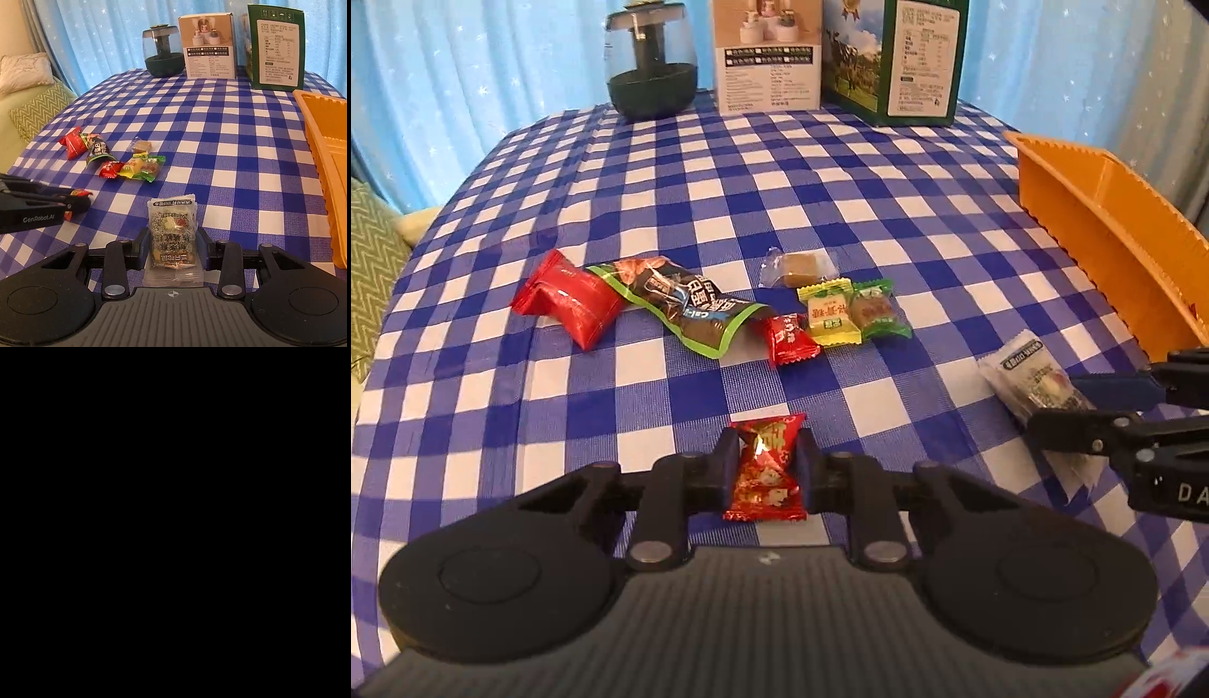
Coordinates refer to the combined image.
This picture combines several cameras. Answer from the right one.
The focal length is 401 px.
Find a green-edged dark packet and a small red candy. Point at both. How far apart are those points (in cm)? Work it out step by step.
Green-edged dark packet: at (683, 306), depth ≈ 20.6 cm
Small red candy: at (763, 487), depth ≈ 13.7 cm
Gap across the image ≈ 8.2 cm
Depth gap = 20.6 - 13.7 = 6.9 cm
Total distance = √(gap across the image² + depth gap²) = √(8.2² + 6.9²) = 10.7 cm
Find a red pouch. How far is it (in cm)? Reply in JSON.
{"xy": [571, 298], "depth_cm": 20.6}
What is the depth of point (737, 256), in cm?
26.4
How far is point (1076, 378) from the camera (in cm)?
16.2
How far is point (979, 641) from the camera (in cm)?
3.7
